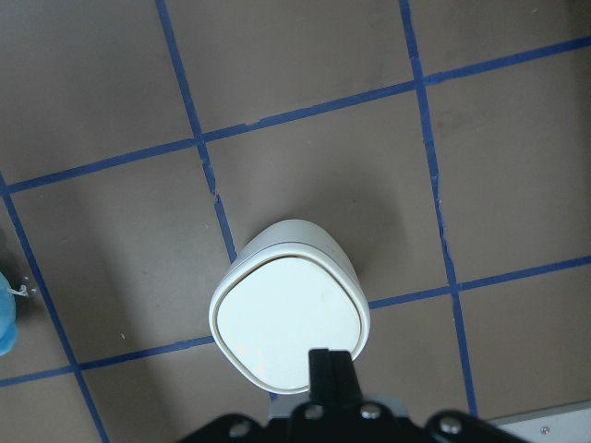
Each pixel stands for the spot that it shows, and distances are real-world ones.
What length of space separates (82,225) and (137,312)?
12.2cm

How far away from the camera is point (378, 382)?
0.54 m

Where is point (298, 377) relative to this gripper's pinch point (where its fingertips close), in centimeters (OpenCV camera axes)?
(-1.3, 8.3, 22.3)

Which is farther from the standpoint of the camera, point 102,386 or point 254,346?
point 102,386

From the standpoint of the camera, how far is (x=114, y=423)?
563mm

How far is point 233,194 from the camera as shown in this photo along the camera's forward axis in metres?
0.48

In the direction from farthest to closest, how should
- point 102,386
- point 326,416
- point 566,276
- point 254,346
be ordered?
point 102,386, point 566,276, point 254,346, point 326,416

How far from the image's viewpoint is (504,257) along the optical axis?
0.49 meters

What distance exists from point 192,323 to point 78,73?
310 mm

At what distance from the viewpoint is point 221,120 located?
18.25 inches

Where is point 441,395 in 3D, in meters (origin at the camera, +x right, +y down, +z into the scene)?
(0.177, 0.223, 0.537)

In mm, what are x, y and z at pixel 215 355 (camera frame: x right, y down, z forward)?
(-107, 172, 533)

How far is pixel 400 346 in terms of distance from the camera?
523 mm

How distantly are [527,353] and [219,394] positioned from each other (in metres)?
0.39

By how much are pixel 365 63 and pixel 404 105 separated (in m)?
0.06

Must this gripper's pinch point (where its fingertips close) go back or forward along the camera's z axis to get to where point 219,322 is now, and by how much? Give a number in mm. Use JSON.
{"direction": "forward", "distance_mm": 212}

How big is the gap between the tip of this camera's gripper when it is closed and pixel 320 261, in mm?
200

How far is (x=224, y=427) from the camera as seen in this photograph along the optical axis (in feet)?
0.34

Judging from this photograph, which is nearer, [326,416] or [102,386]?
[326,416]

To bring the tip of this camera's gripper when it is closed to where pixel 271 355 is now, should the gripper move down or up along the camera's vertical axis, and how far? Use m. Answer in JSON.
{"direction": "down", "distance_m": 0.062}

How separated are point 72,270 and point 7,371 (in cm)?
17.7

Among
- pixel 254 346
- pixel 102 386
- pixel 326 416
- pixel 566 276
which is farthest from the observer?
pixel 102 386

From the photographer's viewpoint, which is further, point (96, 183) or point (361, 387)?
point (361, 387)

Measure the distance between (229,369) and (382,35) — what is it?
428mm

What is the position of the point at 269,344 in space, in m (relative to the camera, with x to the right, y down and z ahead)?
(-0.028, 0.111, 0.375)

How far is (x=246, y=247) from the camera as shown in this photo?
0.45 metres

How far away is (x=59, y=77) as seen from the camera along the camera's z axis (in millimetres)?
454
